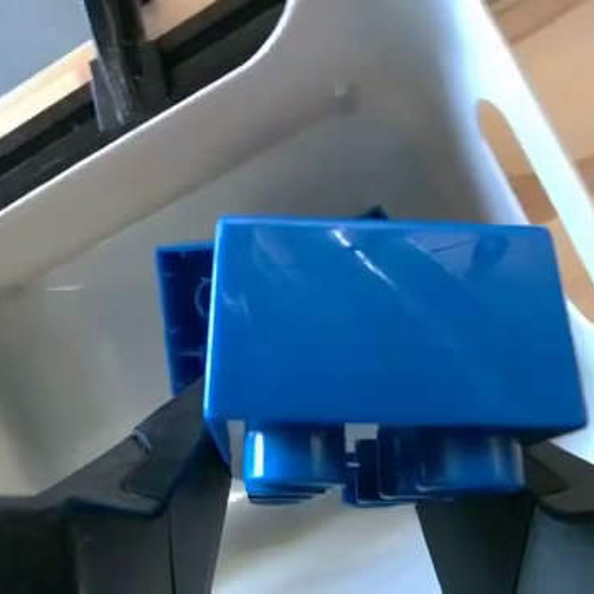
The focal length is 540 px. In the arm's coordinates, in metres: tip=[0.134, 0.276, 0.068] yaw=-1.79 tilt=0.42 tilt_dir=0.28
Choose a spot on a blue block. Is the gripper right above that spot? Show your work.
Blue block: pixel (383, 357)
Going straight down, the gripper lands at: (322, 395)
Offset right in the image ~ 0.013 m
Offset up in the image ~ 0.011 m
Image right, in the arm's axes = (cos(yaw), sin(yaw)) = (cos(-1.79), sin(-1.79)) = (-0.217, -0.976)
Image up, in the arm's axes = (-sin(yaw), cos(yaw)) = (0.976, -0.217)
Move = offset right * image right + offset up * image up = 0.013 * (-0.217, -0.976) + 0.011 * (0.976, -0.217) = (0.008, -0.015) m
Goal = tip + move = (0.134, 0.276) + (0.008, -0.015) = (0.142, 0.261) m
Distance to move = sqrt(0.008**2 + (-0.015)**2) = 0.017 m
Lined up (within 0.02 m)? 0.017 < 0.02, so yes
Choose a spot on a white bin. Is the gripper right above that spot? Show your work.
White bin: pixel (38, 357)
Going straight down, the gripper lands at: (322, 395)
Offset right in the image ~ -0.124 m
Offset up in the image ~ -0.002 m
Image right, in the arm's axes = (cos(yaw), sin(yaw)) = (cos(-1.79), sin(-1.79)) = (-0.217, -0.976)
Image up, in the arm's axes = (-sin(yaw), cos(yaw)) = (0.976, -0.217)
Move = offset right * image right + offset up * image up = -0.124 * (-0.217, -0.976) + (-0.002) * (0.976, -0.217) = (0.025, 0.121) m
Goal = tip + move = (0.134, 0.276) + (0.025, 0.121) = (0.159, 0.397) m
Distance to move = sqrt(0.025**2 + 0.121**2) = 0.124 m
Lined up (within 0.02 m)? 0.124 >= 0.02, so no
